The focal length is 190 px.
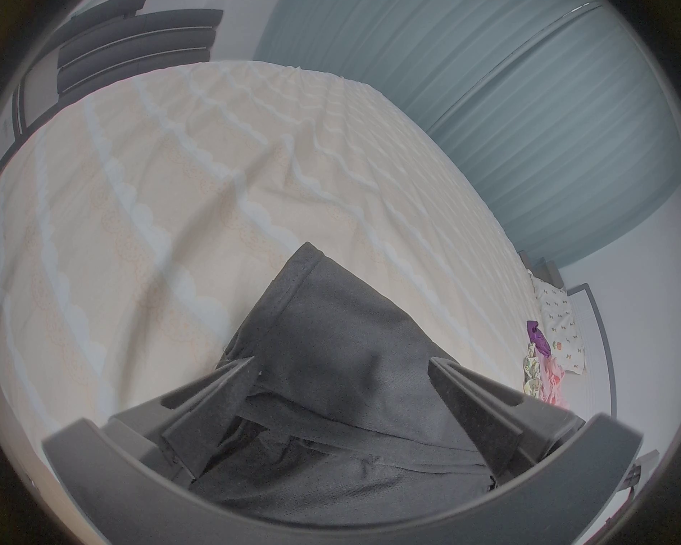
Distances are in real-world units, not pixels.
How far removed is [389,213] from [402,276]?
0.296ft

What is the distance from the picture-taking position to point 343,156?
0.24m

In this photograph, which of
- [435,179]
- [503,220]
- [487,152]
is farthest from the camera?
[503,220]

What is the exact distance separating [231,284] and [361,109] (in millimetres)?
582

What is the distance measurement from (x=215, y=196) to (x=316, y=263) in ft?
0.33

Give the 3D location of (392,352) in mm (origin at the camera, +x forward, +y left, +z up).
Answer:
(141, -42, -65)

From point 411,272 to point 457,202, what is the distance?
413mm

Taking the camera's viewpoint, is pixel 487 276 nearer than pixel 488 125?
Yes

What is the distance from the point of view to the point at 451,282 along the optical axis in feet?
0.85

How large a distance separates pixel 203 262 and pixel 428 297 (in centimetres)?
22.9

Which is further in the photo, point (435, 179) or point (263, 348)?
point (435, 179)

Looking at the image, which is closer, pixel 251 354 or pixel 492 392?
pixel 492 392

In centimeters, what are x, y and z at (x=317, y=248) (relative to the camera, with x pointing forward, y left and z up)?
(15.8, 1.9, 2.0)

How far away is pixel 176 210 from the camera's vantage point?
0.351 ft

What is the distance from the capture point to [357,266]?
17.3 cm

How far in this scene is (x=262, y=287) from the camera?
0.12m

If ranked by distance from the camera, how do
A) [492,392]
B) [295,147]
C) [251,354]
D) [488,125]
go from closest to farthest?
[492,392], [251,354], [295,147], [488,125]

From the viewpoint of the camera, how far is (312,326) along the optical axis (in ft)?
0.40

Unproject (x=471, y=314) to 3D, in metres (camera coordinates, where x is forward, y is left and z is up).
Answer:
(0.262, -0.213, -0.069)

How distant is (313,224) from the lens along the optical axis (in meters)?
0.17

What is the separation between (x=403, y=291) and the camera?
0.637ft

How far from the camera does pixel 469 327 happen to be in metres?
0.24

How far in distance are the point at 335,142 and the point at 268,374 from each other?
12.08 inches
